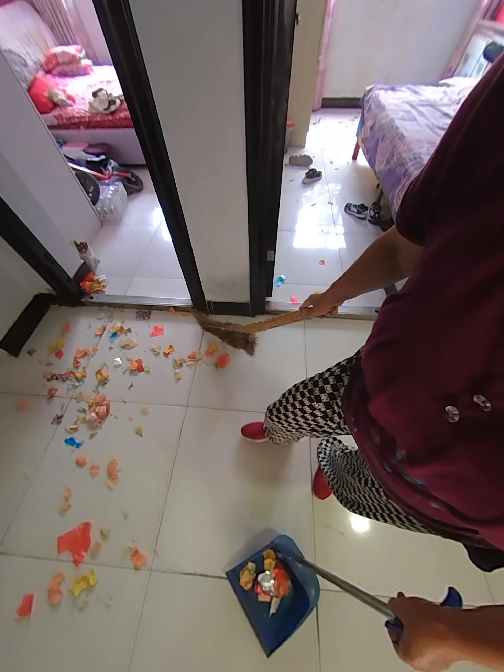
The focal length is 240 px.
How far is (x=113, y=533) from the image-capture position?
3.157ft

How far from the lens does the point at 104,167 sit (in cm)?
218.6

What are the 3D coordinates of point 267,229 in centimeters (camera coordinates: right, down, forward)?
(8.0, -54.8, 124.1)

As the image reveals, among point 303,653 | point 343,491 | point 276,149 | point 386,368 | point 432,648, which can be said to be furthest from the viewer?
point 303,653

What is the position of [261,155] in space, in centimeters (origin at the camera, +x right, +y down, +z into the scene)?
(4.0, -73.6, 98.3)

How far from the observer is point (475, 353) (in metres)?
0.182

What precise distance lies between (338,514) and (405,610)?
0.728m

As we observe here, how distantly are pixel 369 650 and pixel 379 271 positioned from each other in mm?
1814

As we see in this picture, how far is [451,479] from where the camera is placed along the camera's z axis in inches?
7.91

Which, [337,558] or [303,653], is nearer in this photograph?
[337,558]

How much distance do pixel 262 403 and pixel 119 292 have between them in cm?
135.3

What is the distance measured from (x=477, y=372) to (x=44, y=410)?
165.6 cm

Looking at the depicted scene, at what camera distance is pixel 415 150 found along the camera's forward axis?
164.7cm

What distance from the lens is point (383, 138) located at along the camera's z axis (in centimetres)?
205.5

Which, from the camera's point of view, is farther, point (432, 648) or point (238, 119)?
point (238, 119)

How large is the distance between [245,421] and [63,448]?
0.871 m

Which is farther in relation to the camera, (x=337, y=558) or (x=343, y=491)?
(x=337, y=558)

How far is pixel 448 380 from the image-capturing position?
198mm

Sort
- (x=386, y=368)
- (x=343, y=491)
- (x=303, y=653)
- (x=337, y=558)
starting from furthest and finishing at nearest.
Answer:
1. (x=303, y=653)
2. (x=337, y=558)
3. (x=343, y=491)
4. (x=386, y=368)

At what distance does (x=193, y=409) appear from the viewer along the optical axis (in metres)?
1.239

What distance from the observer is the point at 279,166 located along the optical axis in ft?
3.476

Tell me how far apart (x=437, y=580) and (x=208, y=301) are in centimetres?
154.2

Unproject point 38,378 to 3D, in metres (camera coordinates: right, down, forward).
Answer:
(-1.179, 0.232, 1.326)
